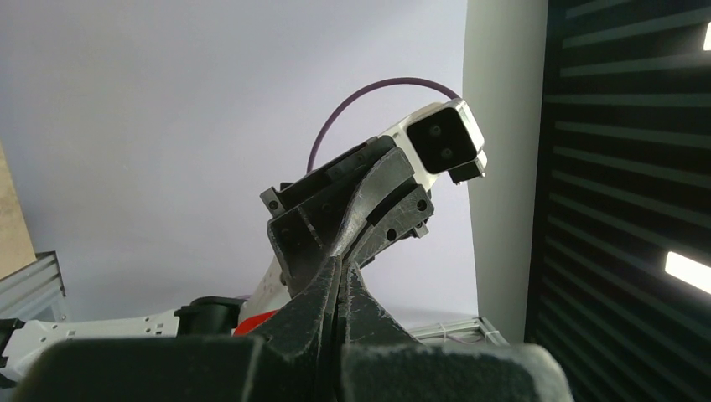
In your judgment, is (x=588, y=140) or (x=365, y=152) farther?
(x=588, y=140)

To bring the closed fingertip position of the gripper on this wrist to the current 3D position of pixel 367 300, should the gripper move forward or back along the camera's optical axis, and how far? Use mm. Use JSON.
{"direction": "back", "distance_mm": 54}

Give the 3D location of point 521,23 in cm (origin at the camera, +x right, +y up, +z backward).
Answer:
(95.3, 107.4, -211.5)

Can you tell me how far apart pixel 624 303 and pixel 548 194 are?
768mm

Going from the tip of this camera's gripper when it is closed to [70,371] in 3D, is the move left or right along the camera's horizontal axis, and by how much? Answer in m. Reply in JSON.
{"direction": "left", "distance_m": 0.017}

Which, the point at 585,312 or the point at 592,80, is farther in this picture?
the point at 585,312

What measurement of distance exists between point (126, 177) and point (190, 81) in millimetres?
236

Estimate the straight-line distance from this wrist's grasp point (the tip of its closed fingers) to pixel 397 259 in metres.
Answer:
0.717

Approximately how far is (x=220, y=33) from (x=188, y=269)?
0.495m

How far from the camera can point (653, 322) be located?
1.810m

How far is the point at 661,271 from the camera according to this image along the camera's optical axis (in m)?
1.733

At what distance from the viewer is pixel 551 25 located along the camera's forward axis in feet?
7.013

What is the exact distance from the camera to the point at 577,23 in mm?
1976

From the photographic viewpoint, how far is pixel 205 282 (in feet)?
2.617

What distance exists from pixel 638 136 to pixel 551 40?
0.809 m

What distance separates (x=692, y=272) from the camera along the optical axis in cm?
160.2

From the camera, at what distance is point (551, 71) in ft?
7.184

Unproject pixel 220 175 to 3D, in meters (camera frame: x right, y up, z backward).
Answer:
(-0.295, 0.060, -0.755)

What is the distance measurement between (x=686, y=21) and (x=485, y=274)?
5.462ft

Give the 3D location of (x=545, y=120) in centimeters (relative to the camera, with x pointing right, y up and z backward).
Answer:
(118.3, 53.9, -229.8)

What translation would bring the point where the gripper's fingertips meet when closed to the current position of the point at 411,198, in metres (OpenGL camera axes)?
(0.041, 0.028, -0.090)

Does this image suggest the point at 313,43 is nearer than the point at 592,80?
Yes

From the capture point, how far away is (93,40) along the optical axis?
66.4 cm

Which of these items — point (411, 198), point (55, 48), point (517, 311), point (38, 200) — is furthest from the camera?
point (517, 311)

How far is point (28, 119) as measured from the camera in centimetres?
67.3

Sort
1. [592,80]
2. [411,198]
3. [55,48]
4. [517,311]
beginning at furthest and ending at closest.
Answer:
1. [517,311]
2. [592,80]
3. [55,48]
4. [411,198]

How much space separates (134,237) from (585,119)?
87.13 inches
